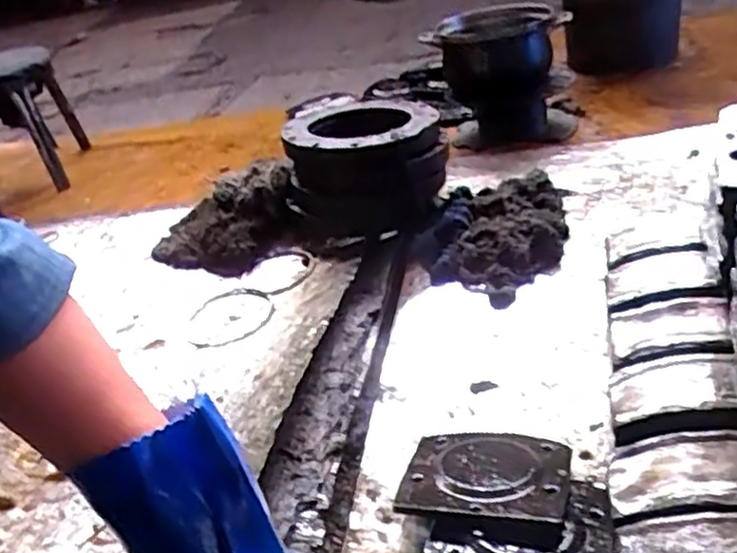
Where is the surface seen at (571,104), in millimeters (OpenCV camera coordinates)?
(607, -516, 2156)

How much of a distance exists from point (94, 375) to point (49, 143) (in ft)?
6.130

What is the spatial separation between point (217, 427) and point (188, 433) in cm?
1.7

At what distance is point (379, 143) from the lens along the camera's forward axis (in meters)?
1.216

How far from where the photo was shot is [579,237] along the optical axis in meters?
1.176

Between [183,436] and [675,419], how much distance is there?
352mm

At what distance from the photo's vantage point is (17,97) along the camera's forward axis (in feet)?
6.636

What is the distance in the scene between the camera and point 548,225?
3.806 feet

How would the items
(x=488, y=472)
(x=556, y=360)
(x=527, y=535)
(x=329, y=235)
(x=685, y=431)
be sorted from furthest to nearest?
(x=329, y=235), (x=556, y=360), (x=488, y=472), (x=527, y=535), (x=685, y=431)

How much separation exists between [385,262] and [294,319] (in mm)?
209

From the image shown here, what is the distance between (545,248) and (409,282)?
0.739ft

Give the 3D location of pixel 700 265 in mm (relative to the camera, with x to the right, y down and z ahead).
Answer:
(322, -11, 698)

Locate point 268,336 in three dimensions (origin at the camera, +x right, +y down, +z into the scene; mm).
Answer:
(-144, 87, 1038)

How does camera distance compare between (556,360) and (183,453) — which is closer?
(183,453)

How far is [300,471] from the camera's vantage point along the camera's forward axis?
2.528 ft

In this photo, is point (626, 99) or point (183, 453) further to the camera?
point (626, 99)

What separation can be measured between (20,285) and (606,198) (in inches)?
44.16

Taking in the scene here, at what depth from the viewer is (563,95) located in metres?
2.106

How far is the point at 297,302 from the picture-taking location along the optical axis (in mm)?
1101

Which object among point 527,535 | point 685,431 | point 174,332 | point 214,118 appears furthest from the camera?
point 214,118

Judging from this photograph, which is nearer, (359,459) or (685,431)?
(685,431)

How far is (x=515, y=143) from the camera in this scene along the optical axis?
1893 mm

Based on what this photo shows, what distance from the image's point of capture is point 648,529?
0.462 m
